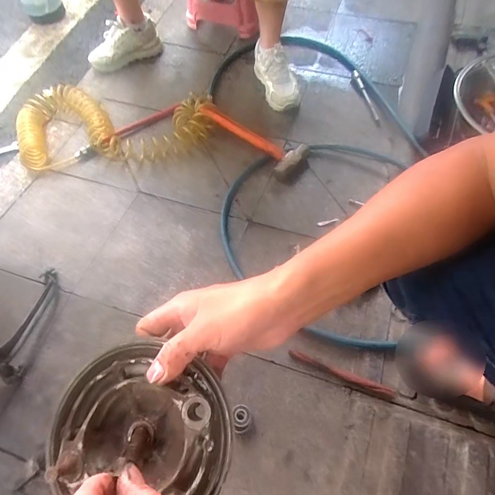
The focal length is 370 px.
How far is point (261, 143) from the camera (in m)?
0.984
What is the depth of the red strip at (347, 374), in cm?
66.2
